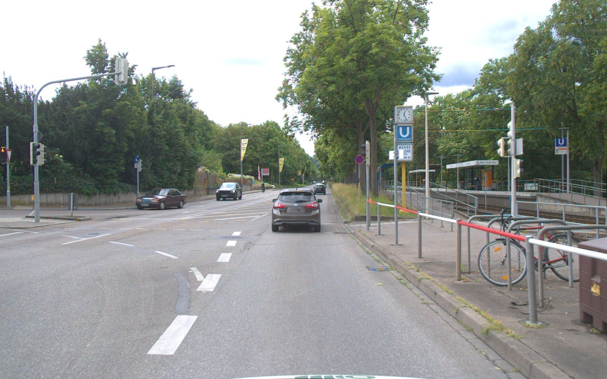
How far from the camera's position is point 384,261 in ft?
36.7

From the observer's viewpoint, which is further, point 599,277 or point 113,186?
point 113,186

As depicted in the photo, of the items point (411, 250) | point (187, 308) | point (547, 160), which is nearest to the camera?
point (187, 308)

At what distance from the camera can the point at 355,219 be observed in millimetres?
22344

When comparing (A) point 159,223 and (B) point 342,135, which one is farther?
(B) point 342,135

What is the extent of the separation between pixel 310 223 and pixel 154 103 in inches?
1117

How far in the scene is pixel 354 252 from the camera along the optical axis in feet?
42.2

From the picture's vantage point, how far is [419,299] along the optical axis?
7.27m

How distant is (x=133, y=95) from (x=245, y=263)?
2781 cm

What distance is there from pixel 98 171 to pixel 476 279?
102 ft

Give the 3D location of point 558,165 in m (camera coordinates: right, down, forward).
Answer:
(26.47, -2.06, 54.14)

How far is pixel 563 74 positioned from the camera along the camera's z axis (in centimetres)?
3876

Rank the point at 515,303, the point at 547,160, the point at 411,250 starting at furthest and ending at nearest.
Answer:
the point at 547,160 > the point at 411,250 > the point at 515,303

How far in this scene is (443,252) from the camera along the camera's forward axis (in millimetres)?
11395

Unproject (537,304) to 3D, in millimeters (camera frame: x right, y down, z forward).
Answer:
(2393, 1183, 5340)

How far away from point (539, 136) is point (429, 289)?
48217 mm

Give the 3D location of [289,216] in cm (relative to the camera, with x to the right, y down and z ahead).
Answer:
(-65, 97, 1725)

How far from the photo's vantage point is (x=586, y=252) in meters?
4.38

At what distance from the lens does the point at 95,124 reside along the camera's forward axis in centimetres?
3445

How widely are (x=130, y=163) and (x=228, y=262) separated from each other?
2997 centimetres

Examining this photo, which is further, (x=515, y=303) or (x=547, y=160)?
(x=547, y=160)

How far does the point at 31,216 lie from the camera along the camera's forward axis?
2330cm

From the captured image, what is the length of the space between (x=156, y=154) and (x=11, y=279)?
36390mm
